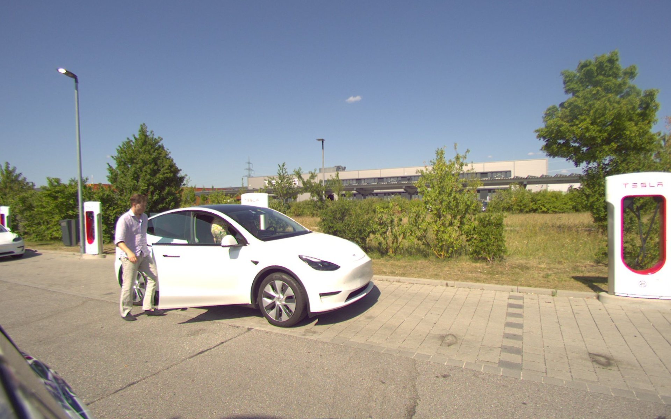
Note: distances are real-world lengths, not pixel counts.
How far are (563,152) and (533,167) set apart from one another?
193 ft

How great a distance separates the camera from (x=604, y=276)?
6.58 metres

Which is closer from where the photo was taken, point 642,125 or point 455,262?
point 455,262

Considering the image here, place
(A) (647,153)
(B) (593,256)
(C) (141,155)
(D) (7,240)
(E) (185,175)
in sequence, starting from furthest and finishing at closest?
(E) (185,175)
(C) (141,155)
(D) (7,240)
(A) (647,153)
(B) (593,256)

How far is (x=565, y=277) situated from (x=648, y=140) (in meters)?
5.62

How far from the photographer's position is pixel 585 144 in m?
9.94

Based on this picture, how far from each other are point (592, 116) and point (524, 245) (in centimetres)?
375

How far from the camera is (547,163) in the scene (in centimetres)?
6039

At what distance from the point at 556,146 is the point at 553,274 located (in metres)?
5.25

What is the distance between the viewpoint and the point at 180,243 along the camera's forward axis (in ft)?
17.7

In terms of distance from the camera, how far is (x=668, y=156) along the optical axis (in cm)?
949

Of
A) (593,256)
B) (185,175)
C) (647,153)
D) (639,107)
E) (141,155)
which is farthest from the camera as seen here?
(185,175)

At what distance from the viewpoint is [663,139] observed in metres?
9.67

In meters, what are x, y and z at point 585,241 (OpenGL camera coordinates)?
(6.71, -0.86, -9.16)

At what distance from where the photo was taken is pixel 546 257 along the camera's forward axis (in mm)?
8186

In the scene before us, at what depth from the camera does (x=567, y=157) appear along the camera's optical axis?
10416mm

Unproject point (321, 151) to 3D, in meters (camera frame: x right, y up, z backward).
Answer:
(-0.50, 3.26, -20.61)

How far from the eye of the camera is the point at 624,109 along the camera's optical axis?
884cm

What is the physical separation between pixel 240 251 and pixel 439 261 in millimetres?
5253

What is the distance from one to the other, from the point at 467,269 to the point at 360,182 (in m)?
68.3

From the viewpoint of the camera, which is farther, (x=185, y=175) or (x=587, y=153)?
(x=185, y=175)

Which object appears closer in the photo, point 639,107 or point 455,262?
point 455,262

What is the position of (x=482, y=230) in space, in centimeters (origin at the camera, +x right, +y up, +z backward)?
(339, -49, -778)
